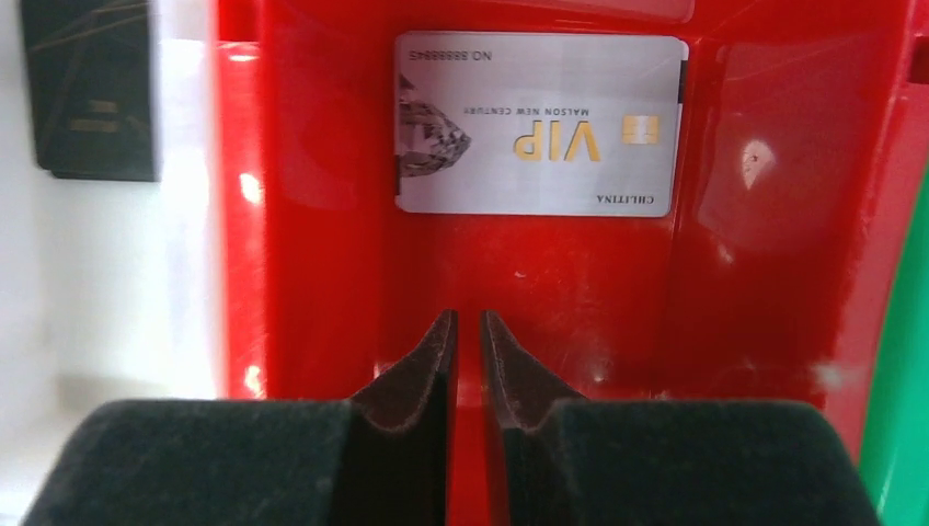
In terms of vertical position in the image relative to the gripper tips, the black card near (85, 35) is further up.
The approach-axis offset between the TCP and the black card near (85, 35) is 6.7 cm.
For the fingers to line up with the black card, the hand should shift 11.9 cm to the left.
